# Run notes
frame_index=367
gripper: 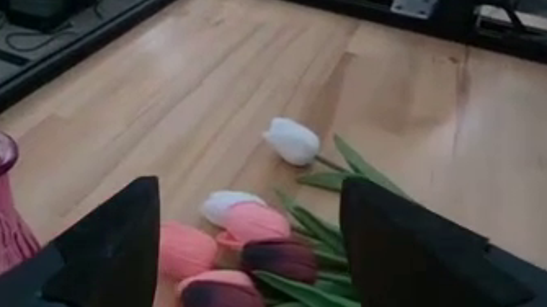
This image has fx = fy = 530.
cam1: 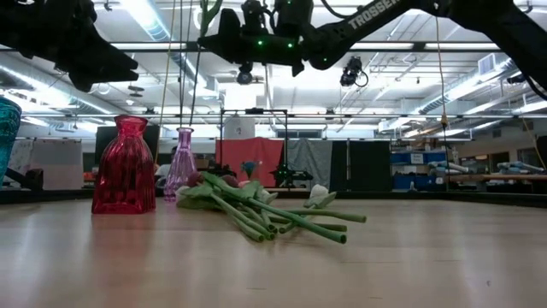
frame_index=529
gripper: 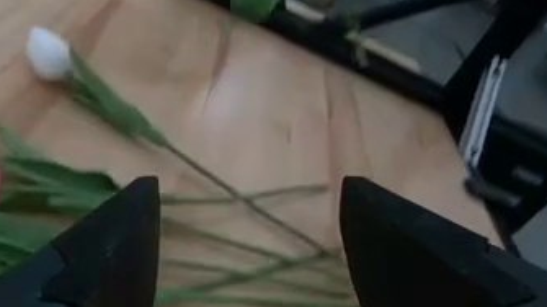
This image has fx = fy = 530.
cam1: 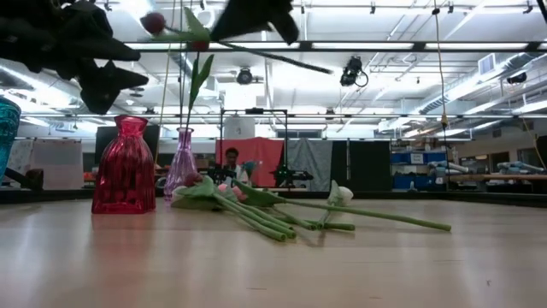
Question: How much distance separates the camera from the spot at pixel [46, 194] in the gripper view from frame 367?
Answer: Its depth is about 39.3cm.

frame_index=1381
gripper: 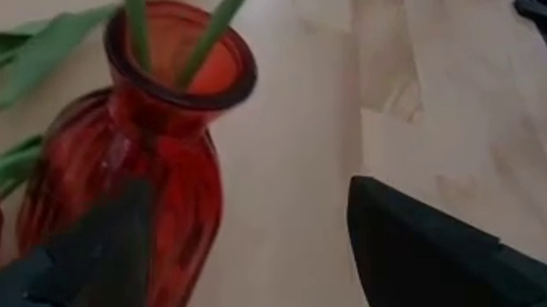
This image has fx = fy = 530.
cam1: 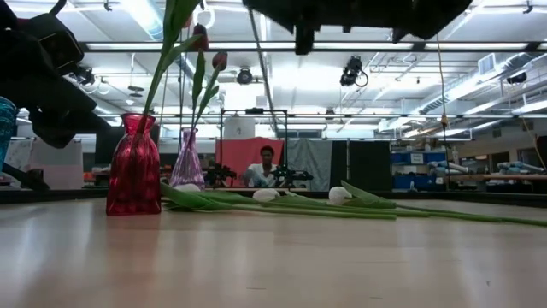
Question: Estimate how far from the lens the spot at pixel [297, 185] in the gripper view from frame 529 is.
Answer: About 47.5cm from the camera.

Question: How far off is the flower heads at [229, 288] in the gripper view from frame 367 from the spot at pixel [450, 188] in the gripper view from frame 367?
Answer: Looks like 25.3cm.

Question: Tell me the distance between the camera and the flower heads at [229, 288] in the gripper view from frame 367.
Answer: 29.7cm or so.

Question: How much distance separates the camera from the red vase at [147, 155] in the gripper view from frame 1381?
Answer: Depth: 13.6cm.

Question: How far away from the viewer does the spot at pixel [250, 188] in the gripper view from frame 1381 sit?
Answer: Approximately 25.4cm.

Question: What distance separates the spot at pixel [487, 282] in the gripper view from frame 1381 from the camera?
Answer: The camera is 6.9cm from the spot at pixel [487, 282] in the gripper view from frame 1381.

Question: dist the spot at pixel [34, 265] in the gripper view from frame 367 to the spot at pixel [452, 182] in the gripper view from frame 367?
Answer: Roughly 45.8cm.

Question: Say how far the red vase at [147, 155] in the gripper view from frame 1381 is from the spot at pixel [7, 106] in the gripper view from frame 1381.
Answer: Around 12.6cm, point to point.

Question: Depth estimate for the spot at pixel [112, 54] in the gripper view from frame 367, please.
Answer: 58.0cm from the camera.

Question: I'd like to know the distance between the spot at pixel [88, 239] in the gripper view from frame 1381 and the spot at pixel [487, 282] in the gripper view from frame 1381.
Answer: ~5.2cm

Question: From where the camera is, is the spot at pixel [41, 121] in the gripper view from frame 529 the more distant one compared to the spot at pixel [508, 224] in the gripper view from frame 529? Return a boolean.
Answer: false

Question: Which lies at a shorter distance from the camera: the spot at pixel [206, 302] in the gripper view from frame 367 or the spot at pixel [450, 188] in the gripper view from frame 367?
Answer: The spot at pixel [206, 302] in the gripper view from frame 367 is nearer.

